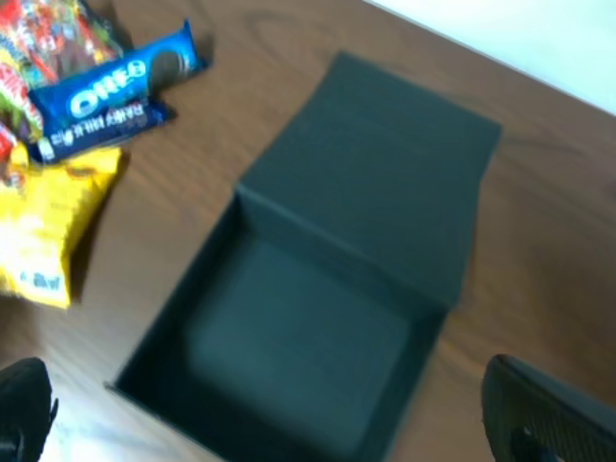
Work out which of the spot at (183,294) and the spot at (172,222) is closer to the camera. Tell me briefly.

Looks like the spot at (183,294).

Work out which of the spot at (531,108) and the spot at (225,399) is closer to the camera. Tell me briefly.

Looks like the spot at (225,399).

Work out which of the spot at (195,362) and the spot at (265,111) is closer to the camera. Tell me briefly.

Looks like the spot at (195,362).

